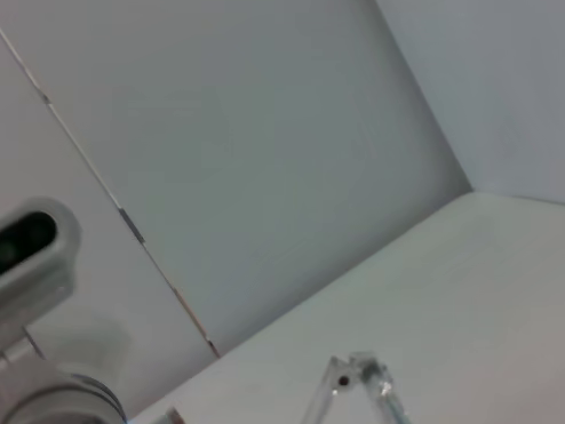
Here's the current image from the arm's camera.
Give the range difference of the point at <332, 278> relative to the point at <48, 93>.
About 13.6 cm.
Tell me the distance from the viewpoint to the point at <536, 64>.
About 62.6 cm.
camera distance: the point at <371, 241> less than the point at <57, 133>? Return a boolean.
False
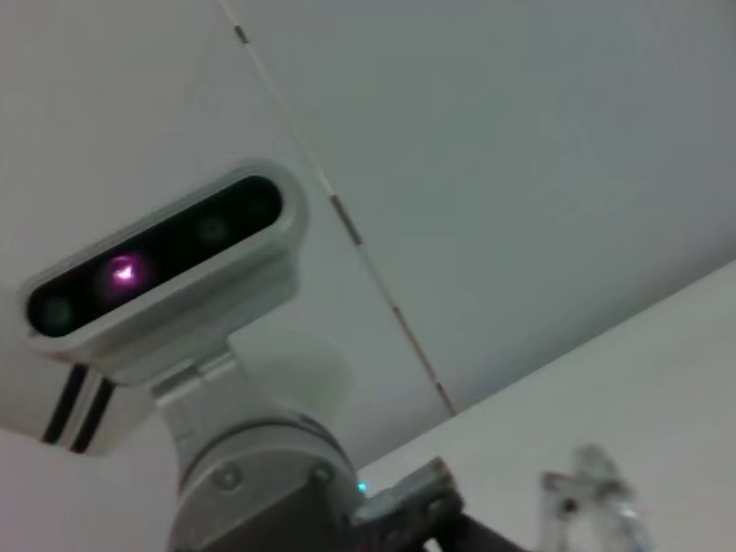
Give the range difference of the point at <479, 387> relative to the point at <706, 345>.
About 12.1 cm.
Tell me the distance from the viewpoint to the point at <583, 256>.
About 82.0 cm.
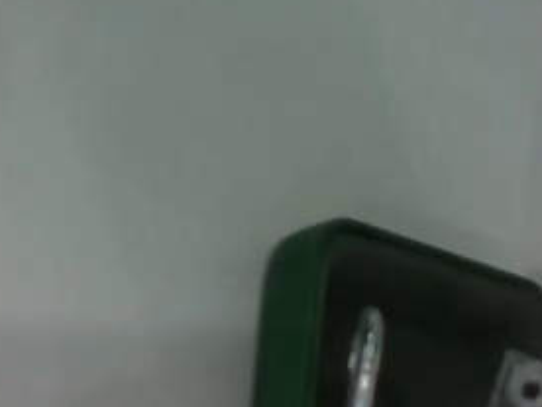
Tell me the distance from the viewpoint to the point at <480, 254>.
About 27.4 cm.
